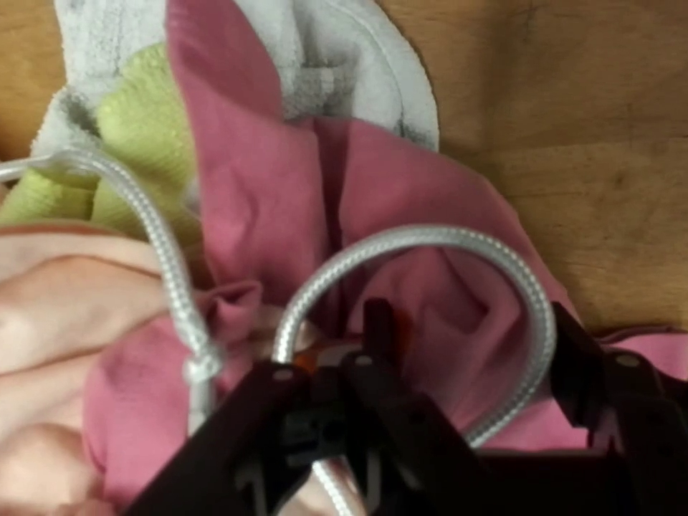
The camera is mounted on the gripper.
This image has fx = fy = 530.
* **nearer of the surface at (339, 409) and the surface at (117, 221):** The surface at (339, 409).
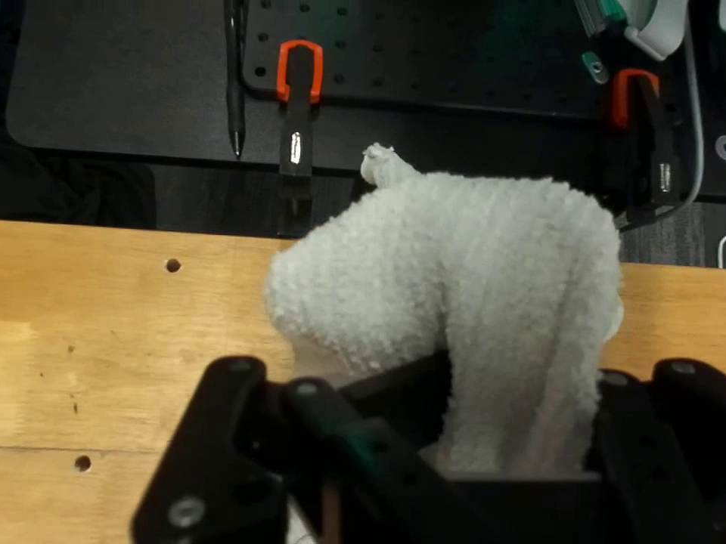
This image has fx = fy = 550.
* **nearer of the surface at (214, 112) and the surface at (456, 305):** The surface at (456, 305).
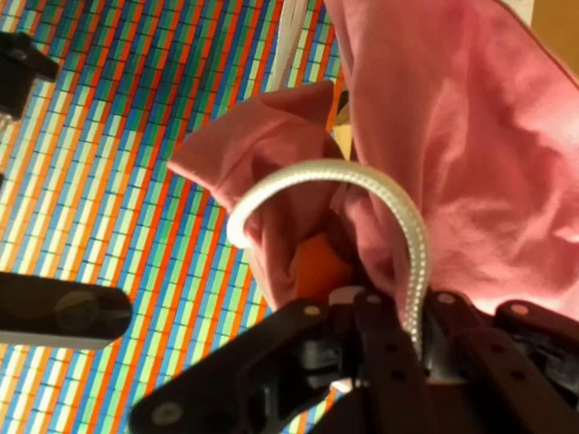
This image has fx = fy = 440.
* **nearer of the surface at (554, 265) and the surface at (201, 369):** The surface at (201, 369).
